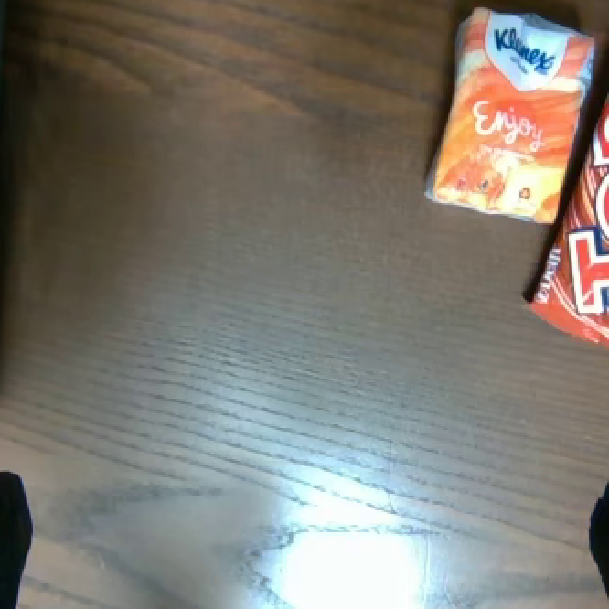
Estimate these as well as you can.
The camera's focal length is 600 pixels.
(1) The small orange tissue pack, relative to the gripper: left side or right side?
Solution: right
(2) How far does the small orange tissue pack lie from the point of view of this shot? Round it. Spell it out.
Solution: twenty-three centimetres
